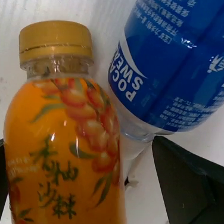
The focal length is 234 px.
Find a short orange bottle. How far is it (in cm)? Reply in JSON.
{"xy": [64, 167], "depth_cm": 9.9}
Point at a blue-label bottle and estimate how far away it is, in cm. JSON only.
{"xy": [192, 47], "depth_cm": 9.2}
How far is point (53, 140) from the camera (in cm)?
9.8
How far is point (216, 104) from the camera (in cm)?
10.5
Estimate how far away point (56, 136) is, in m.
0.098
